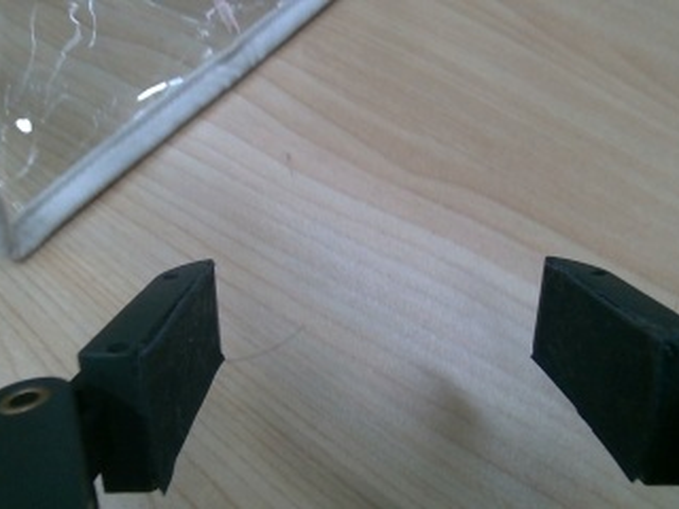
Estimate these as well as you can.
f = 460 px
farthest of the spot at pixel 175,158 and the spot at pixel 177,342:
spot at pixel 175,158
farthest of the spot at pixel 457,457 and the spot at pixel 28,174:
spot at pixel 28,174
farthest of the spot at pixel 147,225 and the spot at pixel 622,327:
spot at pixel 147,225
distance camera to the spot at pixel 408,482 (inches):
4.6
distance between the spot at pixel 622,327 and the spot at pixel 408,482 (inches):
2.8
